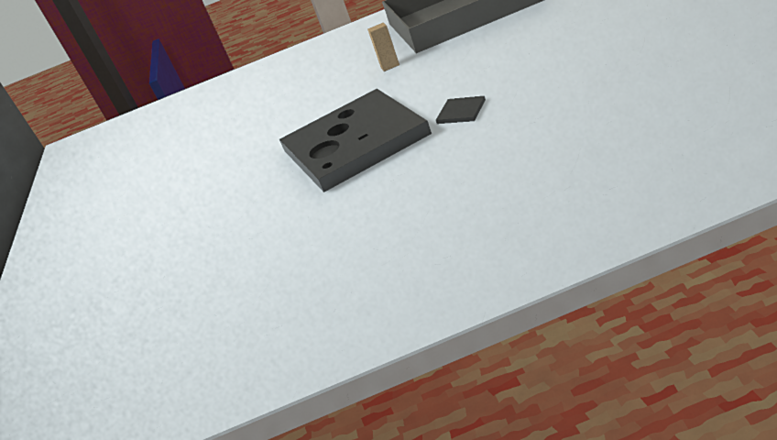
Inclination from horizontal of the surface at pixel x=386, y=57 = 90°
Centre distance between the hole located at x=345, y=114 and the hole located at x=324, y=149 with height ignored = 3 in
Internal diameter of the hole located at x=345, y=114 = 1 in
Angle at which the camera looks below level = 34°
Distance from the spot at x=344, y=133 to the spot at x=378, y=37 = 8 in
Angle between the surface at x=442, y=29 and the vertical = 0°
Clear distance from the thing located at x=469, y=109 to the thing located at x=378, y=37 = 7 in
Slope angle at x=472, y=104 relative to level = 0°
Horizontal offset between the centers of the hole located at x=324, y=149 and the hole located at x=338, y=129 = 2 in
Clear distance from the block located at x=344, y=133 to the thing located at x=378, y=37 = 4 in
